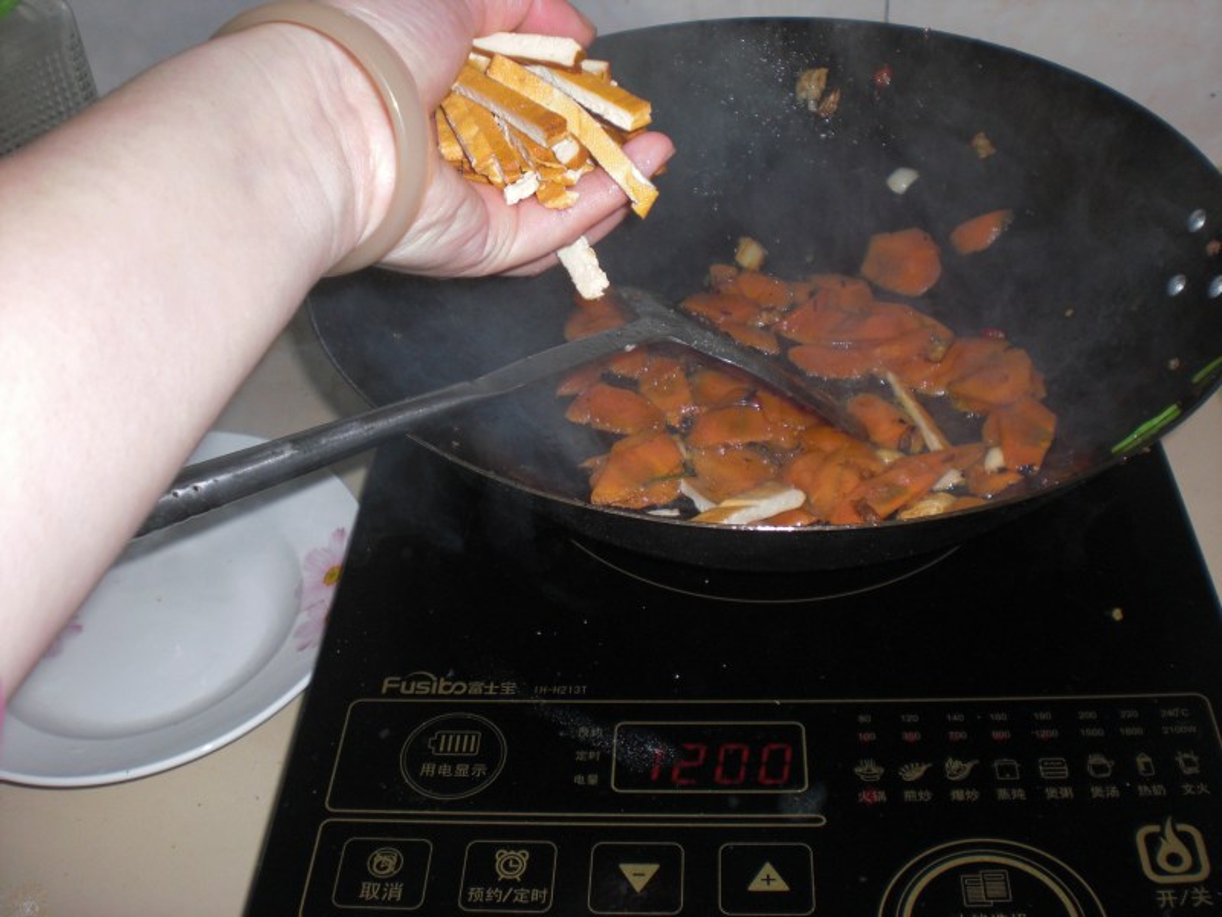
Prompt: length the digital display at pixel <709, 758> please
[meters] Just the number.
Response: 0.063

